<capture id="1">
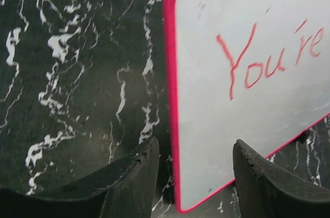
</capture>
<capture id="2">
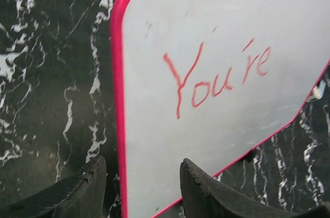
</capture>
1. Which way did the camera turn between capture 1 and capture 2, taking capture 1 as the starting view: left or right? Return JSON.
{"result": "right"}
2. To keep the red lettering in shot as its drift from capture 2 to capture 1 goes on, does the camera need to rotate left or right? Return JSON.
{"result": "right"}
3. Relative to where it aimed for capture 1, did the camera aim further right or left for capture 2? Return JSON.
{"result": "right"}
